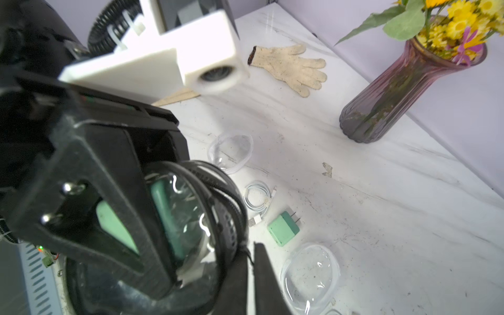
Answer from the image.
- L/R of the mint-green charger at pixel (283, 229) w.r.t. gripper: right
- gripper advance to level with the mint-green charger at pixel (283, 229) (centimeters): 16
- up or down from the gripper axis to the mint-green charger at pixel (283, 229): down
